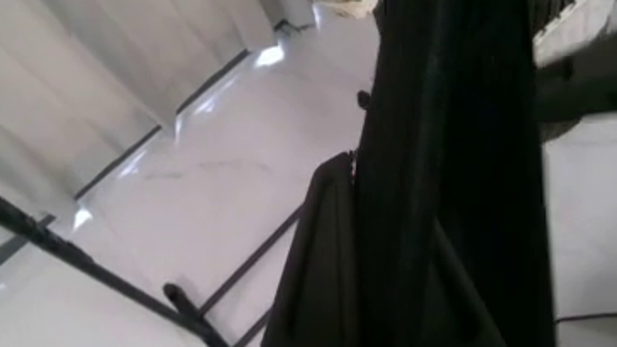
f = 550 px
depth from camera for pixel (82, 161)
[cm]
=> Roughly 166.3cm
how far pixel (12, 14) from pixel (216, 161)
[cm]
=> Roughly 62.5cm
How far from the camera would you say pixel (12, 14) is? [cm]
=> Roughly 128.5cm
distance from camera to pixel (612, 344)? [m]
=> Roughly 0.805m
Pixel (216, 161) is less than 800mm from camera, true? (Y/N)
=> N
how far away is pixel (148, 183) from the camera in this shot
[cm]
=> Roughly 164.3cm
